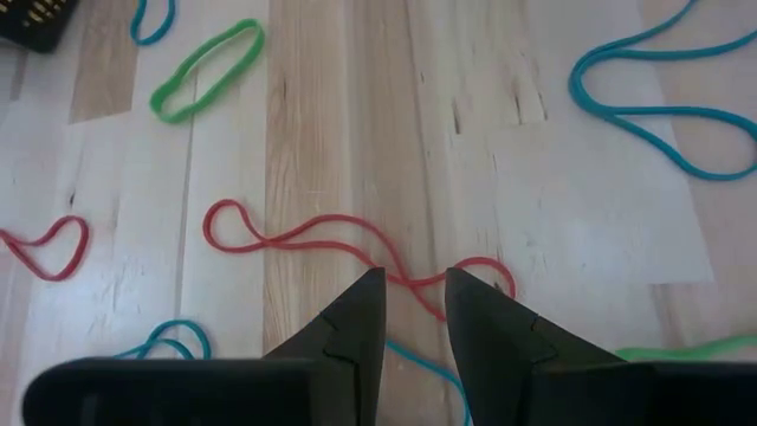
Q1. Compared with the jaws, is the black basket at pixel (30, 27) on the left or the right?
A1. left

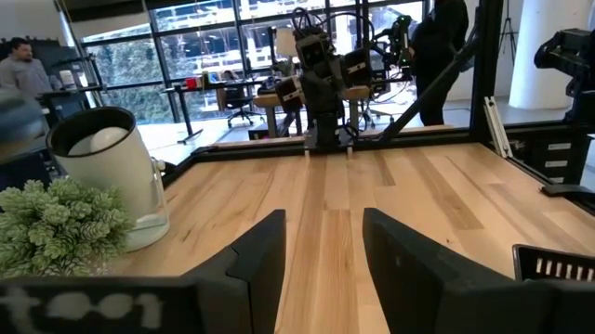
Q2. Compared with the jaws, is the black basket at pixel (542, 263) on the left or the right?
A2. right

